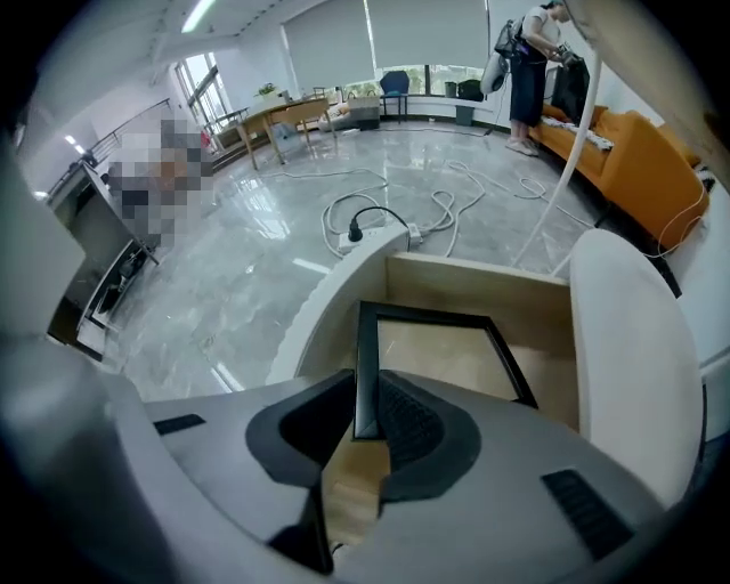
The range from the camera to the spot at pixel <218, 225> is 68.5 cm.
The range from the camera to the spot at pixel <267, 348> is 30.6 cm.
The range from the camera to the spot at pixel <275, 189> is 78.7 cm.
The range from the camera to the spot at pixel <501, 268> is 15.0 cm.
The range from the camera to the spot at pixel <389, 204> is 53.5 cm.
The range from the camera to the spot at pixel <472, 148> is 92.9 cm.
